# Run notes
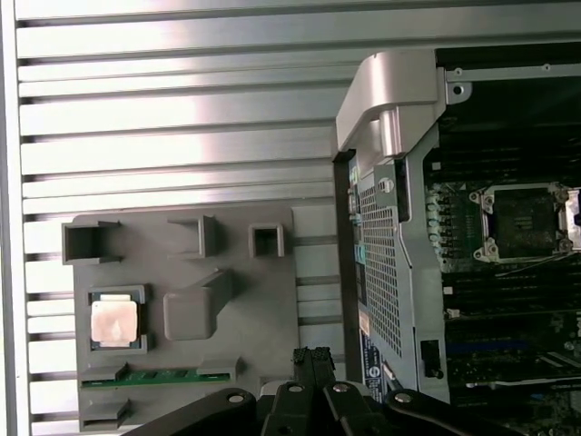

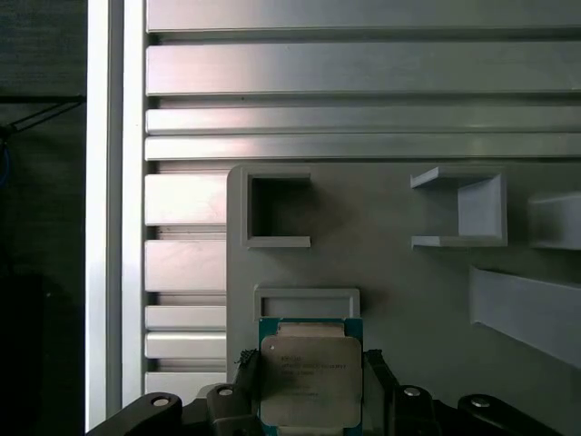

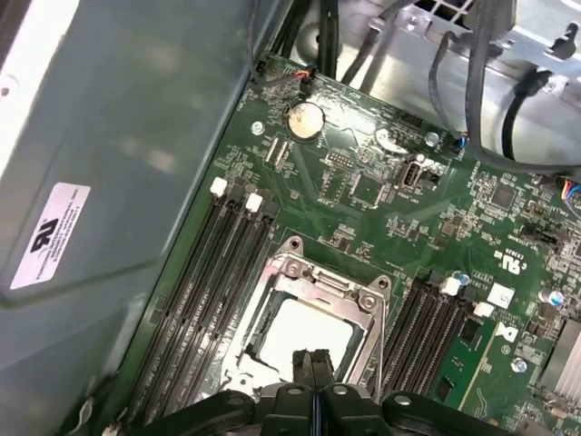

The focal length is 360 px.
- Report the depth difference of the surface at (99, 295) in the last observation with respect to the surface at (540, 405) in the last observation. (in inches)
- Around -2.5 inches.
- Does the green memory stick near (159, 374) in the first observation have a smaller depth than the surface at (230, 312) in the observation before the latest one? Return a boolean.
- False
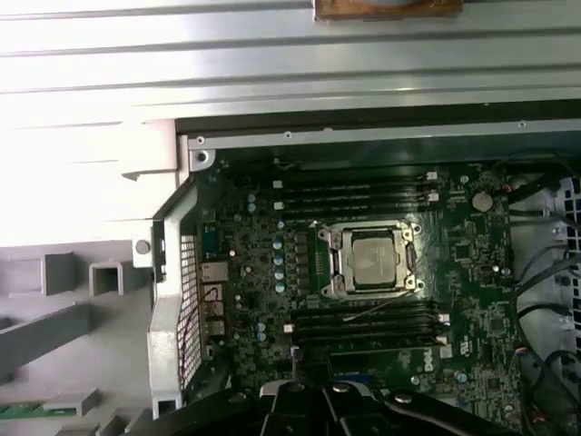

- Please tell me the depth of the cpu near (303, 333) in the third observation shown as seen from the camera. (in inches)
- Around 7.8 inches.
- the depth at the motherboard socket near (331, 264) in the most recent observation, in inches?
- Around 14.0 inches.
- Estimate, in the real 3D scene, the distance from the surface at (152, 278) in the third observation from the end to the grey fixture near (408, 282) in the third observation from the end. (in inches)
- Around 6.0 inches.
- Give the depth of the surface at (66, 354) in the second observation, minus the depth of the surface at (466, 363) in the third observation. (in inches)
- 34.1 inches.
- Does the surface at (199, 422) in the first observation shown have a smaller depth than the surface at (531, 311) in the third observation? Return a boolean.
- True
